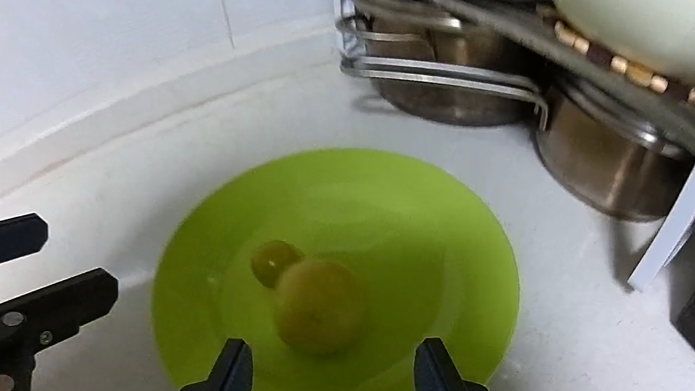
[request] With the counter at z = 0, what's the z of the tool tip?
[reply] 87 mm.
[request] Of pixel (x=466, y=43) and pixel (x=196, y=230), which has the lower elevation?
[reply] Pixel (x=196, y=230).
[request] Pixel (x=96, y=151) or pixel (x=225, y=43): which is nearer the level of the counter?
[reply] Pixel (x=96, y=151).
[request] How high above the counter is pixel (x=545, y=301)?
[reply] 0 mm.
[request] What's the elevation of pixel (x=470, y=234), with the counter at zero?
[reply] 16 mm.
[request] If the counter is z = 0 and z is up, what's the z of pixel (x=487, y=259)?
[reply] 17 mm.
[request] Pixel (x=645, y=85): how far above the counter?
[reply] 127 mm.
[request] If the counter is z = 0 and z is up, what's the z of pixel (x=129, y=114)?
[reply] 22 mm.
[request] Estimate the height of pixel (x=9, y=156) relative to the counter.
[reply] 42 mm.
